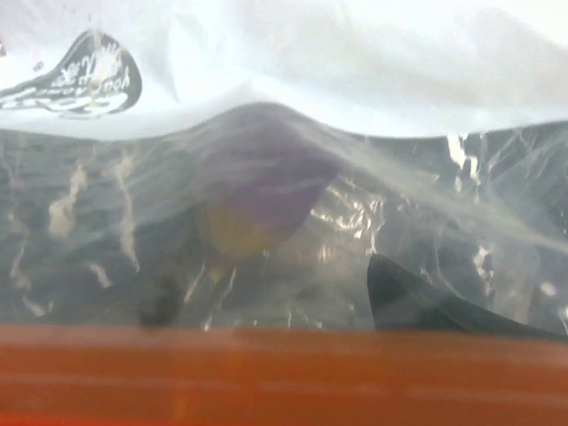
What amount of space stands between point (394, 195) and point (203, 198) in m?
0.111

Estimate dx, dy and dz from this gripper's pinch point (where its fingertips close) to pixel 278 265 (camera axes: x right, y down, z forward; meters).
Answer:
(0.000, 0.009, 0.056)

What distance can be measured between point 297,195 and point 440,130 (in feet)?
0.336

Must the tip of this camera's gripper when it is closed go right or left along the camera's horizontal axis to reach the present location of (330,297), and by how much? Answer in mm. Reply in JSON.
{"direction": "right", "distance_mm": 29}

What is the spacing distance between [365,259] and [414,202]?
4.7 cm

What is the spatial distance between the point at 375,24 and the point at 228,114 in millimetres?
97

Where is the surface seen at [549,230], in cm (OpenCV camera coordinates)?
(18.2, 1.2, 26.0)

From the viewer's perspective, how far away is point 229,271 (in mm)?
196

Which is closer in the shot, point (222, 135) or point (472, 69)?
point (222, 135)

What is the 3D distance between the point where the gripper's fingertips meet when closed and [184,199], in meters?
0.066

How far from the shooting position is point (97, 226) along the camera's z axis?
0.578 feet

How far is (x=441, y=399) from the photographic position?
82 millimetres

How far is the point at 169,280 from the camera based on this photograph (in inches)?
4.90

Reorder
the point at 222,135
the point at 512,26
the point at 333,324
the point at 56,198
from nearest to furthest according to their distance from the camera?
the point at 56,198 < the point at 222,135 < the point at 333,324 < the point at 512,26

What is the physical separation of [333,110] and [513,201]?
14.0 cm

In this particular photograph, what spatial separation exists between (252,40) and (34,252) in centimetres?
14.4

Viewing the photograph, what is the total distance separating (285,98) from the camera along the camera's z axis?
0.202m

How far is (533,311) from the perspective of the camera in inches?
10.23

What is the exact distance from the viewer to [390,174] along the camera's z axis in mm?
227

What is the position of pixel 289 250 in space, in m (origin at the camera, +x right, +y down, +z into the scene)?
(0.003, 0.020, 0.207)

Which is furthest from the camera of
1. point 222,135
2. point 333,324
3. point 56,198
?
point 333,324

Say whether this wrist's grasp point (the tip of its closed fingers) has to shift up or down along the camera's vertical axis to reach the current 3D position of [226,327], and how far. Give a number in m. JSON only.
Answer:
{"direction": "down", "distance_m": 0.040}

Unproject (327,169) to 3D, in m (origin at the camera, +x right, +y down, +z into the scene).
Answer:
(0.024, -0.024, 0.212)

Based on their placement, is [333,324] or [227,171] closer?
[227,171]

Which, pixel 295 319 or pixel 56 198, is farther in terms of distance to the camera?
pixel 295 319

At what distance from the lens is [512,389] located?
2.23 inches

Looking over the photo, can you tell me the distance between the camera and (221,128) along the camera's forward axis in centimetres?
19.3
